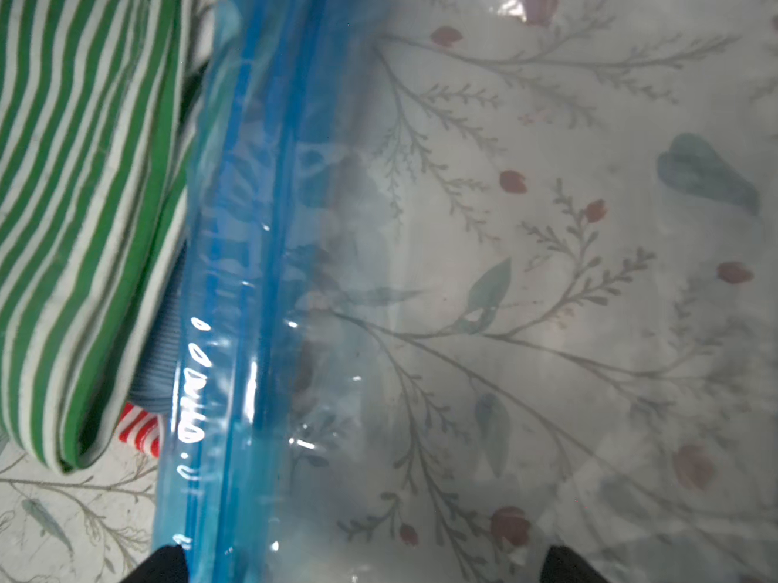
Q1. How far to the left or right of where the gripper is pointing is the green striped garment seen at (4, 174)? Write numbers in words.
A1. Left by eleven centimetres

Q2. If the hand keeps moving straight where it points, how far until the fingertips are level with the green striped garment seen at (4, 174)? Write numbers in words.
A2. Six centimetres

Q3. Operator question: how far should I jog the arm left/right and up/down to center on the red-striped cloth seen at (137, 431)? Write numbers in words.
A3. Left by eight centimetres / up by one centimetre

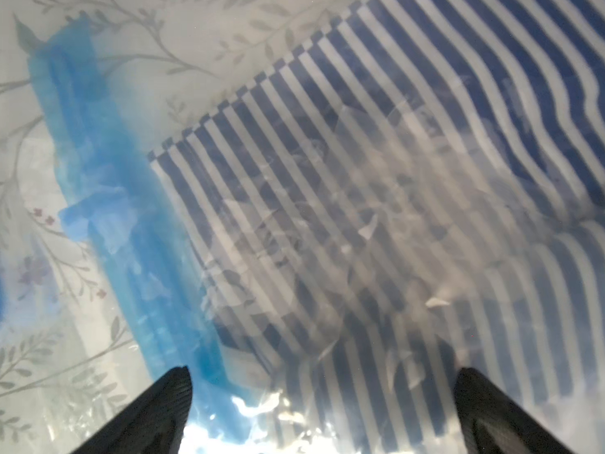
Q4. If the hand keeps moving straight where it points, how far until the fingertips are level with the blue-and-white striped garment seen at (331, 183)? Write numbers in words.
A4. Five centimetres

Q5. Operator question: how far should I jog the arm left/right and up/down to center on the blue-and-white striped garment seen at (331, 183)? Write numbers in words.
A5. Right by zero centimetres / up by five centimetres

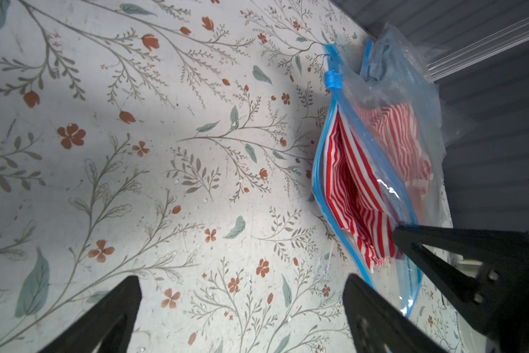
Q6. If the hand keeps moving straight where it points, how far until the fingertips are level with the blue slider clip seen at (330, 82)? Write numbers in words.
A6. Fifteen centimetres

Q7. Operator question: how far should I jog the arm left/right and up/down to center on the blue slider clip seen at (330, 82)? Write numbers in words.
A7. Right by nine centimetres / up by seven centimetres

